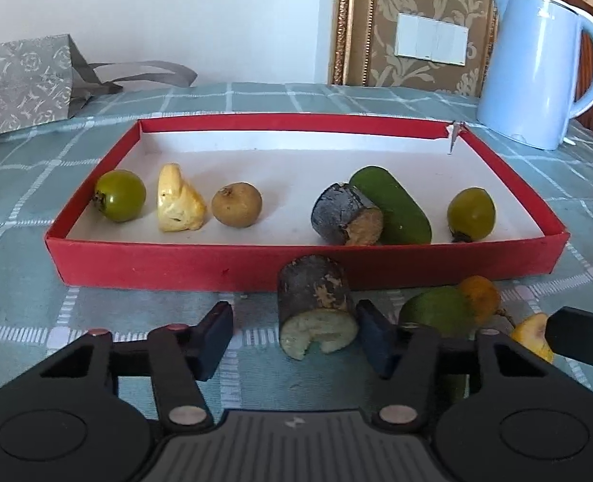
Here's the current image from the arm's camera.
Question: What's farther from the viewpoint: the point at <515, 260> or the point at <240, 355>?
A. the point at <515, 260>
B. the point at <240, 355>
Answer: A

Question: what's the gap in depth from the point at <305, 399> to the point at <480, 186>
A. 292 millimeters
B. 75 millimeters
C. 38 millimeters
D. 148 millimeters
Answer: D

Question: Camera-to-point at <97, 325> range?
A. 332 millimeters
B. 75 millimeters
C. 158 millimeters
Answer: C

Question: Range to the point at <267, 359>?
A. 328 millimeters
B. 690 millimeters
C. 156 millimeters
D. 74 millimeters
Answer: C

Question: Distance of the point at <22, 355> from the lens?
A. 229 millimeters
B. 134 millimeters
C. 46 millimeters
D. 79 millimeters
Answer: B

